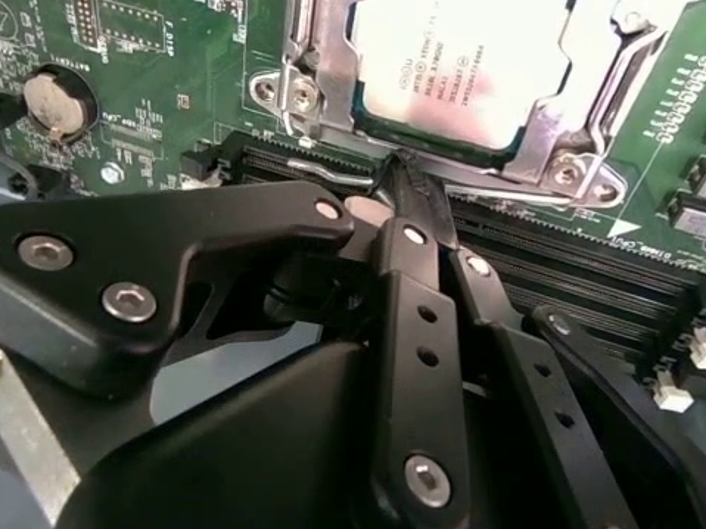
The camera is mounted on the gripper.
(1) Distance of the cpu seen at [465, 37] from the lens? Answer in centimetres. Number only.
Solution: 12.7
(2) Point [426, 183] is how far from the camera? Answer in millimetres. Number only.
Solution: 154
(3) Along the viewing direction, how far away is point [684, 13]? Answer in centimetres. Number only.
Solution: 11.7
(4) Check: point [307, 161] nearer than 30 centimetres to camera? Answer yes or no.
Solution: Yes.
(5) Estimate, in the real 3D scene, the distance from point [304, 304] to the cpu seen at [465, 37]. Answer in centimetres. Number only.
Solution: 6.9
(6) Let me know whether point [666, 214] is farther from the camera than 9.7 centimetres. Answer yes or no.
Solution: Yes.
